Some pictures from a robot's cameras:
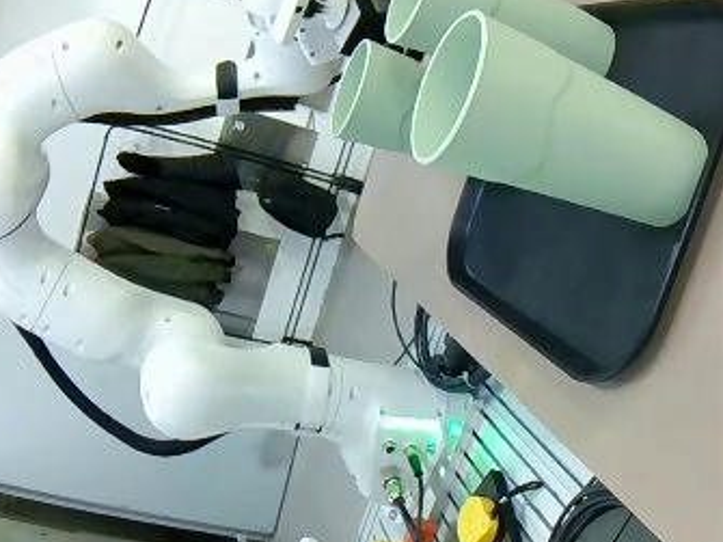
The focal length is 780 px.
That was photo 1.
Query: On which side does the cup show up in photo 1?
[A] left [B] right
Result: [B] right
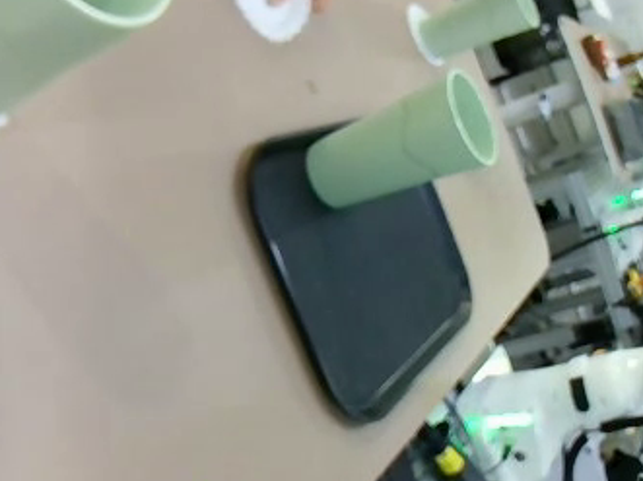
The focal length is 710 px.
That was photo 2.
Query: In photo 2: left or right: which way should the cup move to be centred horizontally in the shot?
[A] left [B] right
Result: [A] left
